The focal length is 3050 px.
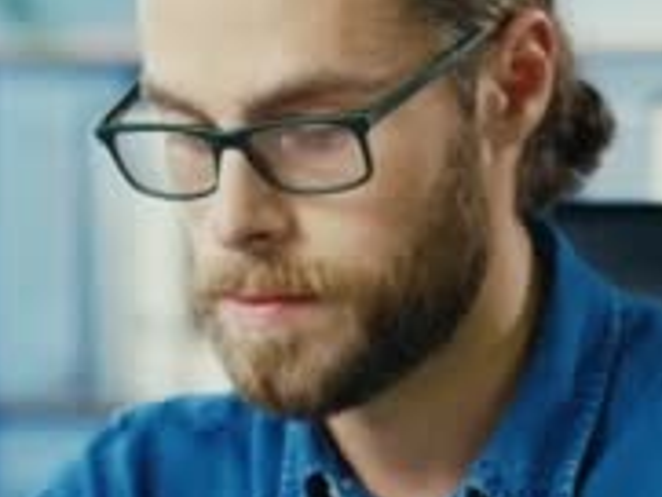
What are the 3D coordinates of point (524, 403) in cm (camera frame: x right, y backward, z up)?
(9, -137, -7)

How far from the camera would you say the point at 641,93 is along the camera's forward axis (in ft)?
11.5

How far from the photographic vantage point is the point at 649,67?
139 inches

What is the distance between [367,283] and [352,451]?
12cm

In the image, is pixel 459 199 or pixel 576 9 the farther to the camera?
pixel 576 9

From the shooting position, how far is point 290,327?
1.30 meters

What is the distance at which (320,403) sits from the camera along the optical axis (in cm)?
131

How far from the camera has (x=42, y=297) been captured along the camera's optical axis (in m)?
3.75

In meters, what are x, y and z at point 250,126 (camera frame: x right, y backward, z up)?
(-0.03, -1.28, 0.05)

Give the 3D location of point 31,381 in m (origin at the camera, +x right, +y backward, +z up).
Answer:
(-0.37, -3.78, -0.17)

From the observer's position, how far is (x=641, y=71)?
3540mm

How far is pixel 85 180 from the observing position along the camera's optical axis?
363 centimetres

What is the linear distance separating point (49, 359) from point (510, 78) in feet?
7.85

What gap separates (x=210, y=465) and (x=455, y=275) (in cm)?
18

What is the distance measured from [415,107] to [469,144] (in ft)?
0.15

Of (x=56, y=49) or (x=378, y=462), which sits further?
(x=56, y=49)

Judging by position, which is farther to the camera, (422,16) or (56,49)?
(56,49)

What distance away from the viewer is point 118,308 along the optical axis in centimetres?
358

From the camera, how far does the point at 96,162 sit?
142 inches

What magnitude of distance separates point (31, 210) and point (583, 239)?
2.20 meters

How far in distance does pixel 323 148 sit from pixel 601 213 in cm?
35
